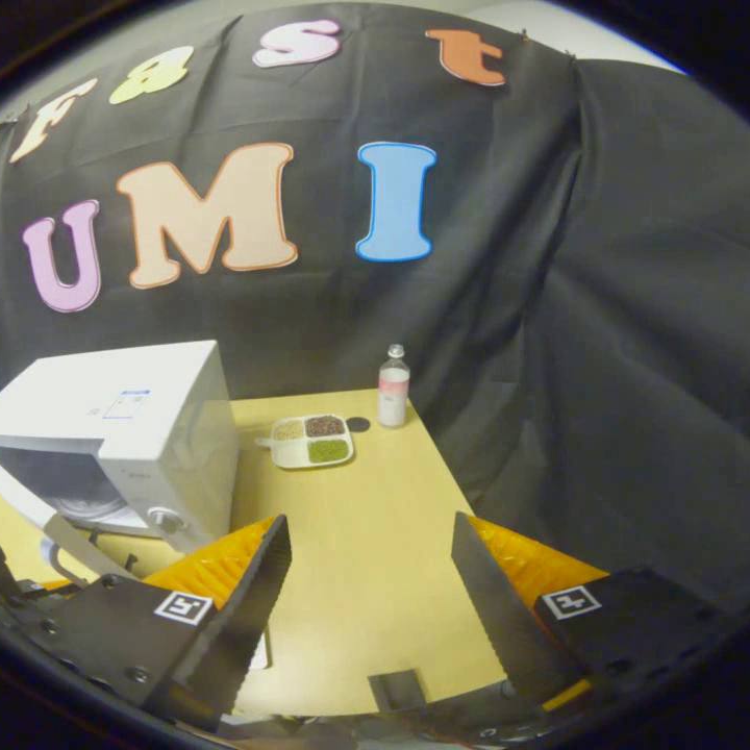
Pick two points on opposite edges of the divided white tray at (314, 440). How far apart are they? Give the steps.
True size ≈ 16.7 cm
Edge pixels: (268, 446), (352, 438)
Size in pixels = √((352 - 268)² + (446 - 438)²) = 84 px
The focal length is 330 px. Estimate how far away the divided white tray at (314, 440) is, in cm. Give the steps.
Depth = focal length · true size / size in pixels = 330 · 16.7 / 84 = 65.6 cm
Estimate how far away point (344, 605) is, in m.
0.342
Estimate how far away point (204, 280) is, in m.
0.578
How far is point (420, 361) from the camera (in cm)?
78.7
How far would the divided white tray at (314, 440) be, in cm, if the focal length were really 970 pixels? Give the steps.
Depth = focal length · true size / size in pixels = 970 · 16.7 / 84 = 192.8 cm
